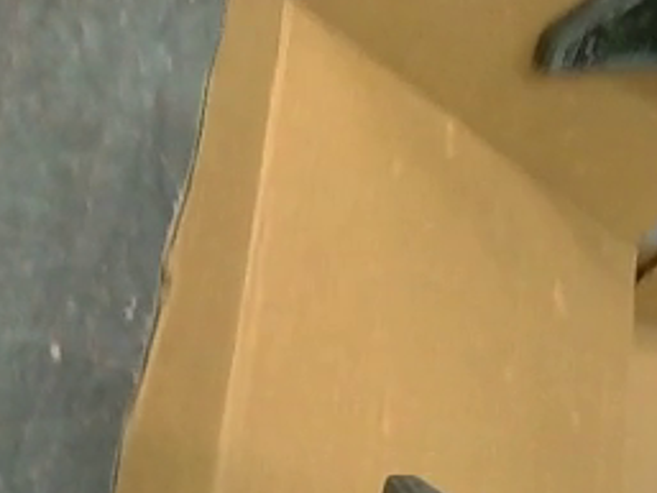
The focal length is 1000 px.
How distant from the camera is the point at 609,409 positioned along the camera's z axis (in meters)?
0.339

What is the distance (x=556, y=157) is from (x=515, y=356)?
64mm

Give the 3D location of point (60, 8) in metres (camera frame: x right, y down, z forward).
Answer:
(-0.143, -0.126, 0.534)

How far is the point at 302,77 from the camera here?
0.253 m

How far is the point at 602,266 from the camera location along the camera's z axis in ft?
1.151

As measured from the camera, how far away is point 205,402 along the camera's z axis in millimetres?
203

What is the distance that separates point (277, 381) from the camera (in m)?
0.227

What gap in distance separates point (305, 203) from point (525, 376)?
0.100 metres

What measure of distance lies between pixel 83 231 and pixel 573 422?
0.815 ft

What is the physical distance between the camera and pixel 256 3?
23.5cm

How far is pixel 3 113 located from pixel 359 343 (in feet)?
1.021

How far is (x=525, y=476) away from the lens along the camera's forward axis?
0.295 metres

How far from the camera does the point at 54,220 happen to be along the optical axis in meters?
0.466

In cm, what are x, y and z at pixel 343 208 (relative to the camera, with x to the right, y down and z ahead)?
(0.3, -0.9, 25.5)

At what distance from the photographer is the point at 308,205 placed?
245 millimetres

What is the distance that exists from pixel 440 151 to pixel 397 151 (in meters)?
0.020

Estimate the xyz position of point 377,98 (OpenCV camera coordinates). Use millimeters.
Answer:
(12, -38, 274)

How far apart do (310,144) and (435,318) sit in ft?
0.200
